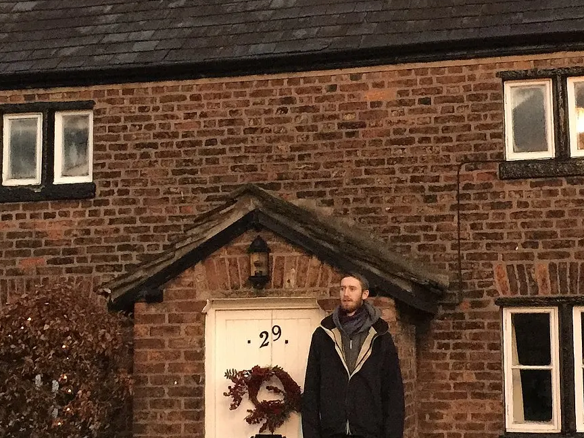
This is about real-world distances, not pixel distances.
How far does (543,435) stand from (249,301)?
9.30 ft

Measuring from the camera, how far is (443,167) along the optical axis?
29.7 ft

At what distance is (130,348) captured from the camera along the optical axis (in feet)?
27.1

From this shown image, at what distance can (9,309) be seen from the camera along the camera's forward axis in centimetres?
730

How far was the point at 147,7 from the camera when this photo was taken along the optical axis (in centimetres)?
1098

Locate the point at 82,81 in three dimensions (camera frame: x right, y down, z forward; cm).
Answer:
(-217, -142, 1010)

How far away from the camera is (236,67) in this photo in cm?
970

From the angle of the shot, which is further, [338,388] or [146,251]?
[146,251]

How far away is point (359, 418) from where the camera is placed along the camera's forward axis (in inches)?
269

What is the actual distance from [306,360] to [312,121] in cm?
262

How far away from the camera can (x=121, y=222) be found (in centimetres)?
975

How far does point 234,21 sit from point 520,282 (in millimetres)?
4072

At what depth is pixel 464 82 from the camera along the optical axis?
9.13 meters

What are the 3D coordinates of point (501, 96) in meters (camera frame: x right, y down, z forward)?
(1.95, -1.14, 9.03)

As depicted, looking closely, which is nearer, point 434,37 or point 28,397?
point 28,397

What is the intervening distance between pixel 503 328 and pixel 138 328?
10.6 ft

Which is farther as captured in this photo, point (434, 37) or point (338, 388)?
point (434, 37)

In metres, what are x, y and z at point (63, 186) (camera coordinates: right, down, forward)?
(-2.32, -0.34, 9.95)

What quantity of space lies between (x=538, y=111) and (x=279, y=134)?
2.48 metres

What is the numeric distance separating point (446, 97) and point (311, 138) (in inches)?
53.4

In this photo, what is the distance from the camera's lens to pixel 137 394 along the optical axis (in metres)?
8.05
